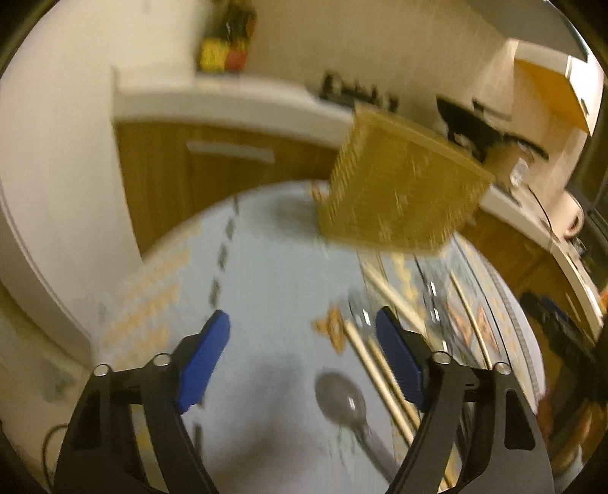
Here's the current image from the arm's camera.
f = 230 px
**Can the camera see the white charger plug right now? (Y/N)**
N

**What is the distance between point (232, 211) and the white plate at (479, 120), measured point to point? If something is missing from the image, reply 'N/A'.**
N/A

**Can the camera see the basket right now? (Y/N)**
Y

**In terms of depth, which comes first from the camera: the spoon at (342, 399) or point (368, 241)? If something is missing from the image, reply 'N/A'.**
The spoon at (342, 399)

